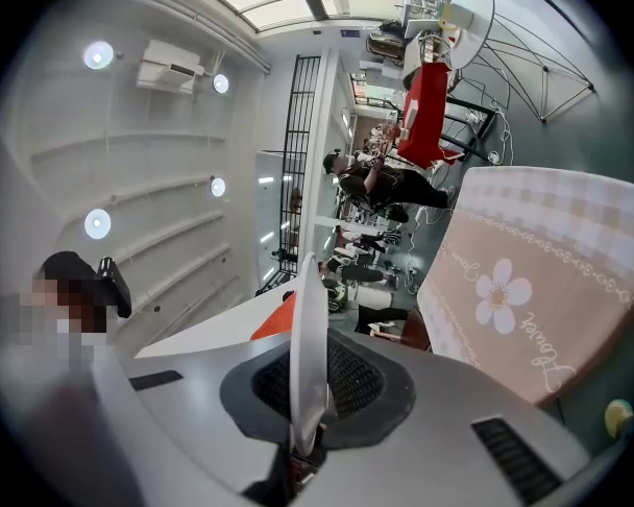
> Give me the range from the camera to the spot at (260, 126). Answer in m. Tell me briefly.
The z-distance from the camera to the spot at (260, 126) is 4.31 m.
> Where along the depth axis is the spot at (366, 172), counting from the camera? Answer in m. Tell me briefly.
The camera is separated from the spot at (366, 172) by 1.45 m.
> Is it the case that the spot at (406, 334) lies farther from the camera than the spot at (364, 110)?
no
